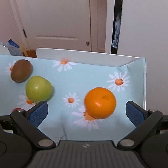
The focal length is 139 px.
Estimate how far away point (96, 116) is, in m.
0.242
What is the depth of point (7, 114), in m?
0.266
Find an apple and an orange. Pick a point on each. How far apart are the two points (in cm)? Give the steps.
Apple: at (38, 88), depth: about 25.8 cm
Orange: at (100, 102), depth: about 23.8 cm
Difference in the image plane: about 11.9 cm
Depth difference = 25.8 - 23.8 = 2.0 cm
Straight-line distance = sqrt(difference in the image plane^2 + depth difference^2) = sqrt(11.9^2 + 2.0^2) = 12.1 cm
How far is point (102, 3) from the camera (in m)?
1.042
